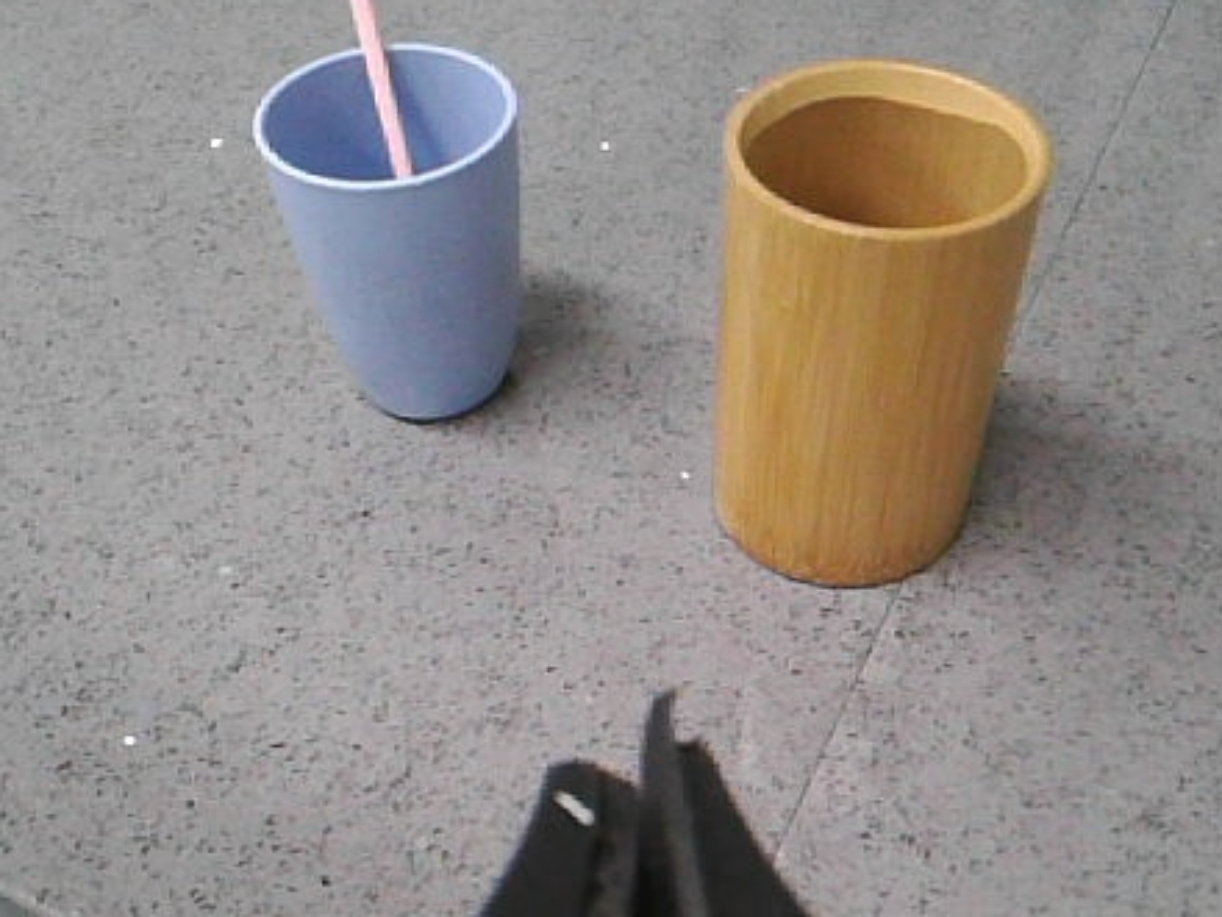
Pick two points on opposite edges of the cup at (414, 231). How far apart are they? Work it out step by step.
Physical size ≈ 6.9 cm
Opposite edges: (292, 235), (517, 229)
Size in the image = sqrt((517 - 292)^2 + (235 - 229)^2) = 225 px
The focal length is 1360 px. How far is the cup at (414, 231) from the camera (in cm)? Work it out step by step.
Distance from the camera = focal length * physical size / size in the image = 1360 * 6.9 / 225 = 41.7 cm
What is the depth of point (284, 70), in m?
0.638
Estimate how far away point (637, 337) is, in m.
0.499
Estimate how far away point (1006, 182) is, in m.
0.360
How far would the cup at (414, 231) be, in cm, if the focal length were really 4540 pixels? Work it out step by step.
Distance from the camera = focal length * physical size / size in the image = 4540 * 6.9 / 225 = 139.2 cm
